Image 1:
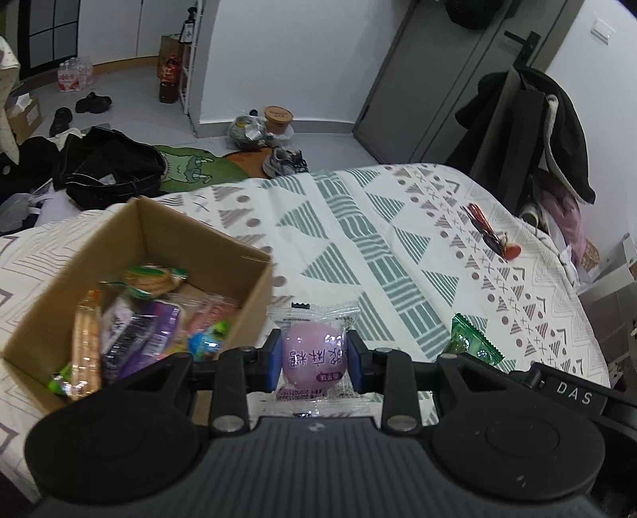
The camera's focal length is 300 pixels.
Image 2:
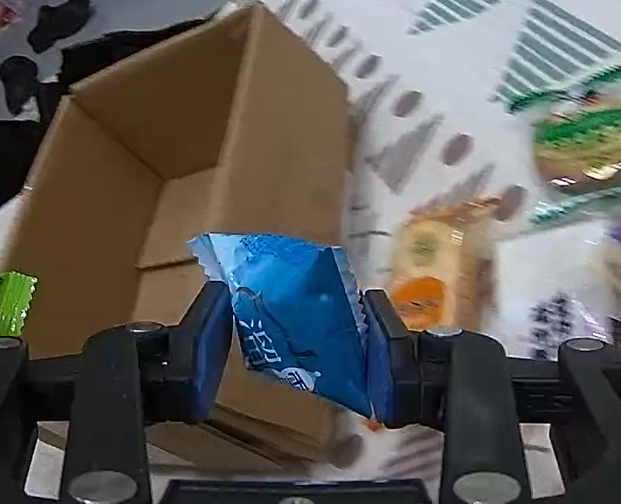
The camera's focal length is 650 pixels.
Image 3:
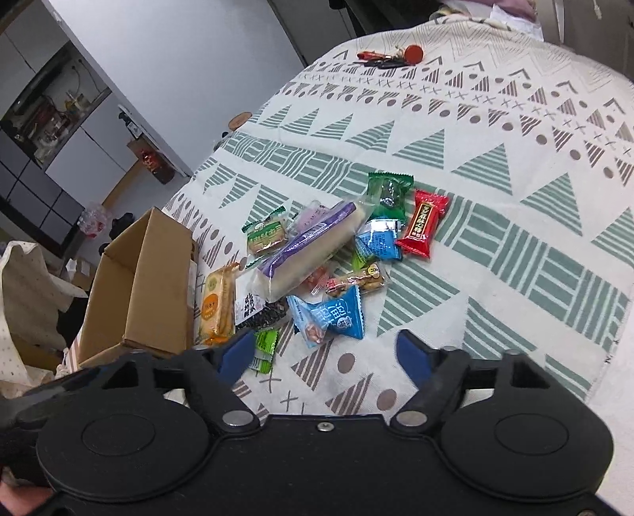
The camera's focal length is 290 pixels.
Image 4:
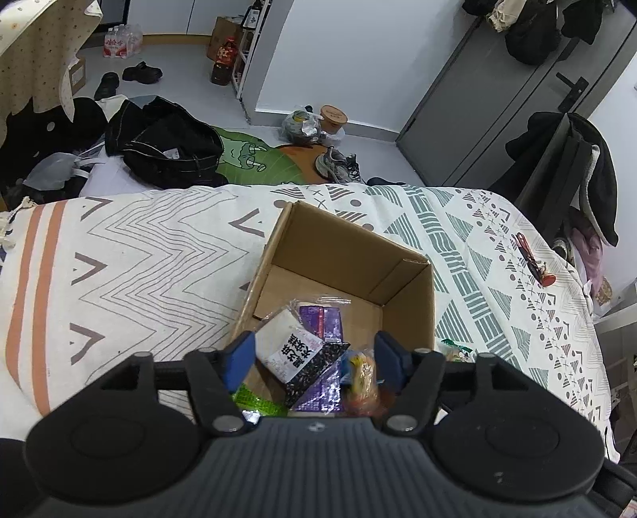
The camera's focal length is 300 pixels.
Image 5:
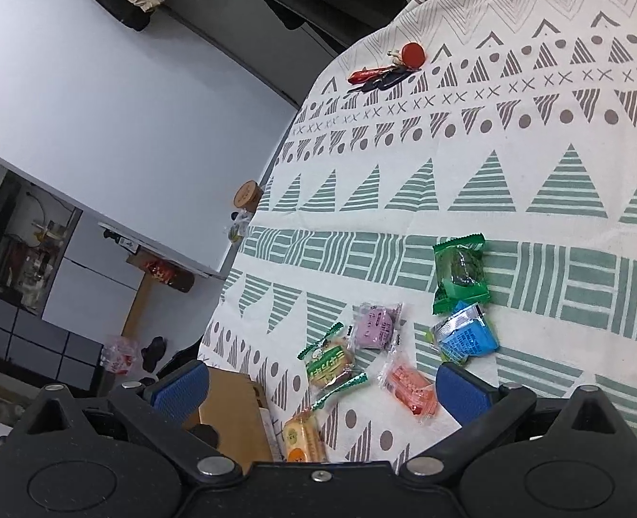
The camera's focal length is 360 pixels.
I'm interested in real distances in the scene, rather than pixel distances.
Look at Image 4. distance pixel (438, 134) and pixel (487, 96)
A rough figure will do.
Straight line: 374 millimeters.

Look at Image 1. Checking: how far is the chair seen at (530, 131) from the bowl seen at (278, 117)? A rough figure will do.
Close to 1024 millimeters.

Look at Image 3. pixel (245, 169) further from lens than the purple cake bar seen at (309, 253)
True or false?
true

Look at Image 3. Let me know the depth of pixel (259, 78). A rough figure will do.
1400 millimeters from the camera.

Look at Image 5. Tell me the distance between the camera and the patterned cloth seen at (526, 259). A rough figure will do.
I'd estimate 246 millimeters.

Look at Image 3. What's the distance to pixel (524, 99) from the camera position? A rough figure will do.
It's about 297 millimeters away.

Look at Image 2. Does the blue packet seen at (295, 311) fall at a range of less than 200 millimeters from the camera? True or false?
true

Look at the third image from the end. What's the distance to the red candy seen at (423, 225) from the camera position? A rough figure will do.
Somewhere near 254 millimeters.

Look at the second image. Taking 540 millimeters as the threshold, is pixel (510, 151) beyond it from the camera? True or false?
false

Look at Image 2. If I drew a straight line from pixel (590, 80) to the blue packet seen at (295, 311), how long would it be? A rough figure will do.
I'd say 228 millimeters.

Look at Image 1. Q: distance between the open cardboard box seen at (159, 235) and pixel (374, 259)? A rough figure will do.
Just about 281 millimeters.

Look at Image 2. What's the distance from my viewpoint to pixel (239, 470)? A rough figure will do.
290 millimeters.

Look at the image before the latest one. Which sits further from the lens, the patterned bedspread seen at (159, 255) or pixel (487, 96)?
It would be pixel (487, 96).

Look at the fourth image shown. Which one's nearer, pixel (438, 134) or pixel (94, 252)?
Should be pixel (94, 252).

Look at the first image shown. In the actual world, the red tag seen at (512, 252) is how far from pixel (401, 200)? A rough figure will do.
~265 millimeters

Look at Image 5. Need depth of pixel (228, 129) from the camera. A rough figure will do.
Around 1535 millimeters.

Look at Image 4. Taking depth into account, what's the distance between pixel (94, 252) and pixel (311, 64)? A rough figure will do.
My estimate is 1231 millimeters.

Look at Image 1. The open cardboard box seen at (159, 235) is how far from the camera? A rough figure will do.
The open cardboard box seen at (159, 235) sits about 265 millimeters away.

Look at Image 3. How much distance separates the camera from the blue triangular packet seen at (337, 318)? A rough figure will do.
I'd say 229 millimeters.

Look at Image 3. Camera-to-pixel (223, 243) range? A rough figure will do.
Maybe 396 millimeters.

